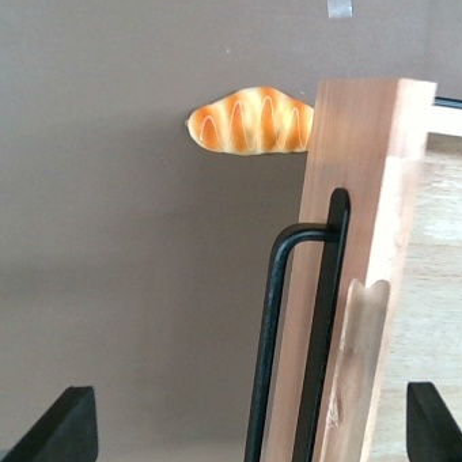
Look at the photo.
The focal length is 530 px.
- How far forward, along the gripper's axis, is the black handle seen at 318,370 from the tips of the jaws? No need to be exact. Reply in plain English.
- Ignoring sideways offset, the black handle seen at 318,370 is ahead of the fingertips along the approach axis by 10 cm.
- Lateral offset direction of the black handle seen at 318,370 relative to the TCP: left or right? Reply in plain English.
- To reach the black handle seen at 318,370, the hand has to go right.
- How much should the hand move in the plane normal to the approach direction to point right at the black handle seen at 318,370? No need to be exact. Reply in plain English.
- The sideways and vertical offset from the gripper's axis to the black handle seen at 318,370 is 3 cm to the right and 5 cm down.
